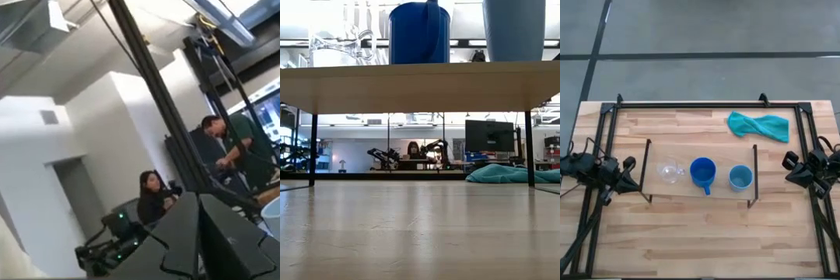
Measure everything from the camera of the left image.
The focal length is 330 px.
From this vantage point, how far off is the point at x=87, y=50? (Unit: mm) around 4117 mm
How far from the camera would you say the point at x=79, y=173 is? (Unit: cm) around 476.9 cm
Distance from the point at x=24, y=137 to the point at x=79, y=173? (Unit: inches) around 35.7 in
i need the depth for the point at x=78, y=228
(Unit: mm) around 4241 mm
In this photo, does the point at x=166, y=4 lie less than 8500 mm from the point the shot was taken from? yep
